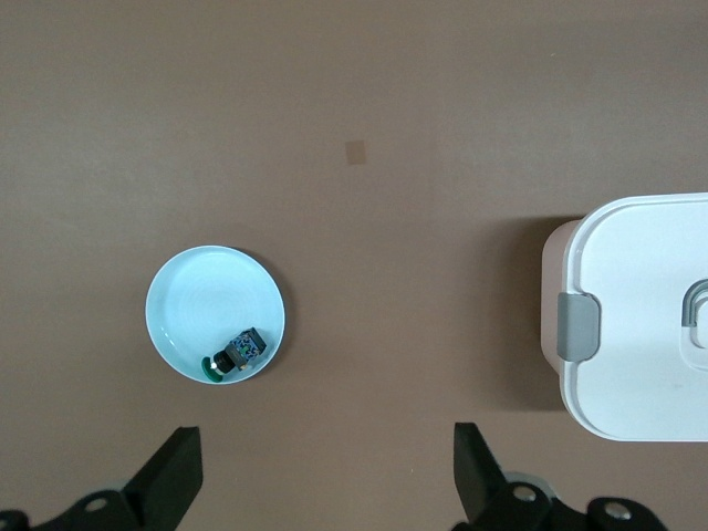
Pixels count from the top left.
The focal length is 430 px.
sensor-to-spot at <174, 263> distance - 0.56 m
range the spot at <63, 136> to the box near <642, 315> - 0.70 m
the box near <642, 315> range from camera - 0.39 m
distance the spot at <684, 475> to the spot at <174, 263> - 0.73 m
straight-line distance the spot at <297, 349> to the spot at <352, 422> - 0.13 m
